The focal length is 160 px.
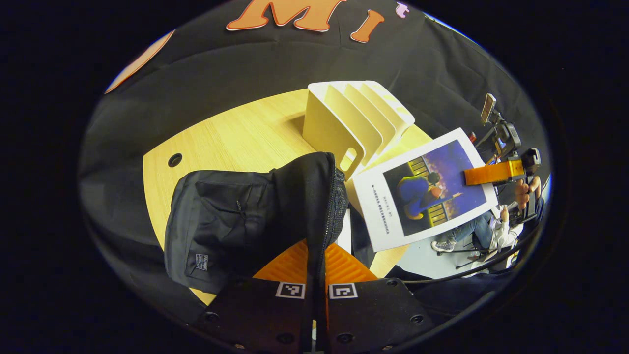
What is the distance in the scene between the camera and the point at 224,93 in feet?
1.361

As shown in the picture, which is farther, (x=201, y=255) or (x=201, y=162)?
(x=201, y=162)

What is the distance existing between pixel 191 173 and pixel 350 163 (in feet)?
1.325

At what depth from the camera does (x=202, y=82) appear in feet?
0.984

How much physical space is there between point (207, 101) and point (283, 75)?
0.320m

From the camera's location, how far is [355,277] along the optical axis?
75 mm

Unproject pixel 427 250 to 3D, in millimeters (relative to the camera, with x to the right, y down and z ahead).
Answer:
(1183, 827, 1153)

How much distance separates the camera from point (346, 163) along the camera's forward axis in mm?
420

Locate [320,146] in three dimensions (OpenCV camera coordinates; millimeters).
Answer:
(21, -111, 444)

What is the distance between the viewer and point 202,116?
43.8cm

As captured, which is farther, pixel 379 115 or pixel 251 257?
pixel 379 115

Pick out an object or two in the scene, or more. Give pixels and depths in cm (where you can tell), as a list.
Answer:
- wooden table (236, 142): 44.0 cm
- seated person (481, 231)
- black schoolbag (231, 221): 26.9 cm
- white bookshelf (354, 118): 38.2 cm
- book (427, 189)

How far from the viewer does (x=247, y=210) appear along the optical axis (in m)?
0.286

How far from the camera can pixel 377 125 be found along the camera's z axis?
0.427 m

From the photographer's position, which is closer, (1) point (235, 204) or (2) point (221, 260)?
(2) point (221, 260)

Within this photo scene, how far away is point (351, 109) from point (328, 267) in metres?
0.407

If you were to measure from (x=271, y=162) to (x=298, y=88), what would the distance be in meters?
0.487

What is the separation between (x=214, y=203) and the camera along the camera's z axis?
276 millimetres
